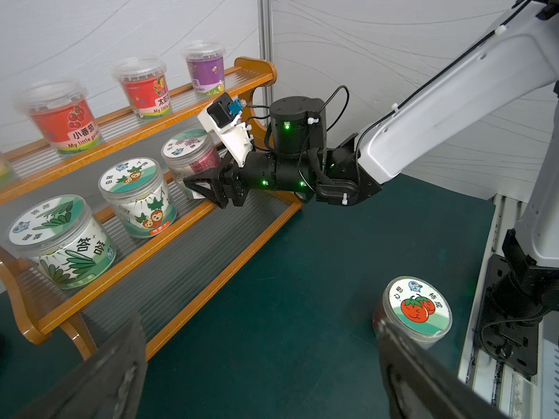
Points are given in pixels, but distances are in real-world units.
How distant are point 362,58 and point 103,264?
72.6cm

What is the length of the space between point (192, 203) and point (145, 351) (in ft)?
1.130

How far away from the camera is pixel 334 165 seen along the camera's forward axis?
0.307 meters

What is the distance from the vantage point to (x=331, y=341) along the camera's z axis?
398mm

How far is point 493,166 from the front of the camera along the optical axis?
0.595 m

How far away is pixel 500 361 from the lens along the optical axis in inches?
14.98

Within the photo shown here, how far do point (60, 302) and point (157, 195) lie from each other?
0.169 metres

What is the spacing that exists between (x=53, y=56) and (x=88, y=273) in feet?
1.280

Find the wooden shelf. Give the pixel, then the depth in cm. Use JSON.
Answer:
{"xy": [256, 65], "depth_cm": 44.3}

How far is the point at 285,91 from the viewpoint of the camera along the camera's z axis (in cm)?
83.1

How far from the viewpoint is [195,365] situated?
371 millimetres

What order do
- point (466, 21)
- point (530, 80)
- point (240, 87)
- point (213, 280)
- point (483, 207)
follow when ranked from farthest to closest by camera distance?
point (483, 207), point (466, 21), point (213, 280), point (240, 87), point (530, 80)

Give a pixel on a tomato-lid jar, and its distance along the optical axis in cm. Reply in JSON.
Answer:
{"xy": [415, 308], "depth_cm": 34.8}

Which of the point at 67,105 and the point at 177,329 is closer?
the point at 67,105

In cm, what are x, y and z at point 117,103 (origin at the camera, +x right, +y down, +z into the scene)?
(-36.9, -22.6, 50.3)

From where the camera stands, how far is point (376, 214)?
588 millimetres

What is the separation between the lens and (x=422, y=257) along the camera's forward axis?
50.6 cm

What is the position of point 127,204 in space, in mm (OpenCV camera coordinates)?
(-208, -7, 306)

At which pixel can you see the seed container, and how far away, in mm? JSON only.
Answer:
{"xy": [190, 152], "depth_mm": 336}

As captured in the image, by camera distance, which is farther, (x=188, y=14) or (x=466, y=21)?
(x=188, y=14)
